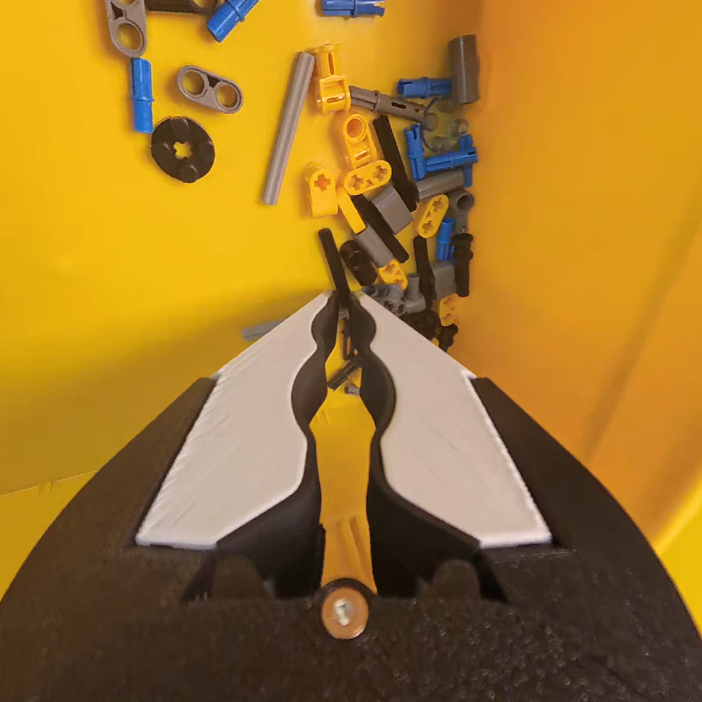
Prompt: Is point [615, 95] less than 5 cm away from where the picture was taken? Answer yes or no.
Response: No

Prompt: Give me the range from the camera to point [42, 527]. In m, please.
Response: 0.160 m

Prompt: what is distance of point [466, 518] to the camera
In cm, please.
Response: 6.7 cm

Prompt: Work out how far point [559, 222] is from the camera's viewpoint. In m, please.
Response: 0.109 m

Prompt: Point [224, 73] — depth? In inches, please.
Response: 4.1 in

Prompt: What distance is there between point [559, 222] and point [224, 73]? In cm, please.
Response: 9.3 cm

